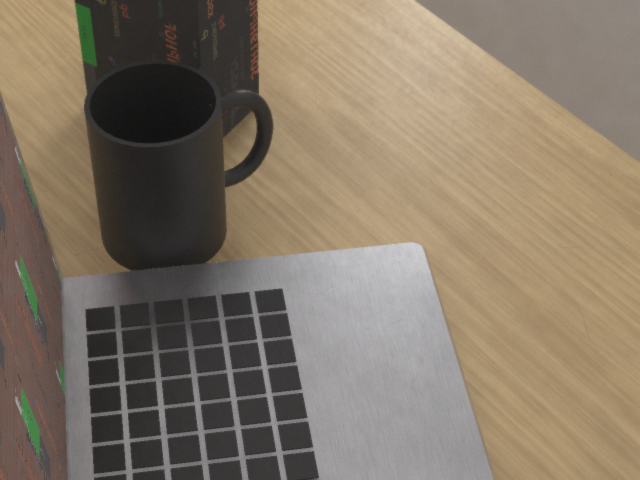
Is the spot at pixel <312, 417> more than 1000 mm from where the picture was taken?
No

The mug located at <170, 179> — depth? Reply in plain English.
The depth is 729 mm.

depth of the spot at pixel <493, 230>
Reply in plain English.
Estimated at 812 mm.

